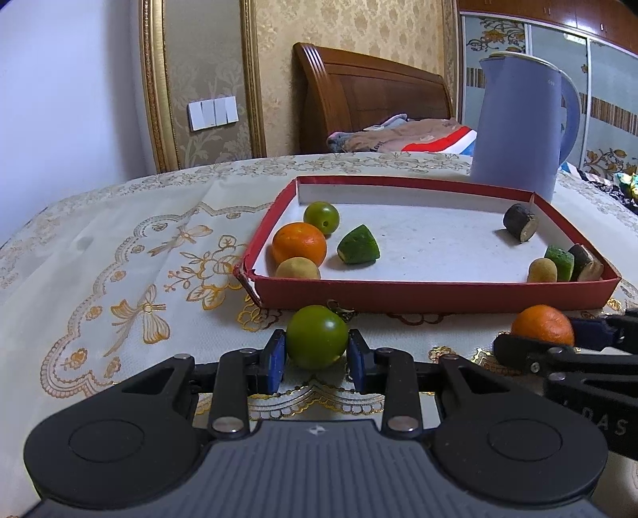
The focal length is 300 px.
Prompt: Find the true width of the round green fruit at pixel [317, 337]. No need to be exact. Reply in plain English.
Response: It's about 0.03 m across.

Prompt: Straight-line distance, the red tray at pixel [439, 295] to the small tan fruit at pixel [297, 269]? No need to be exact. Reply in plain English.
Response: My estimate is 0.09 m.

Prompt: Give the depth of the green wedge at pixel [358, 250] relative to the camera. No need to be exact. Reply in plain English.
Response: It's about 0.24 m away.

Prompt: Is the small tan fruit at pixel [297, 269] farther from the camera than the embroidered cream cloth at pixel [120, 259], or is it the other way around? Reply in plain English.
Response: The embroidered cream cloth is further.

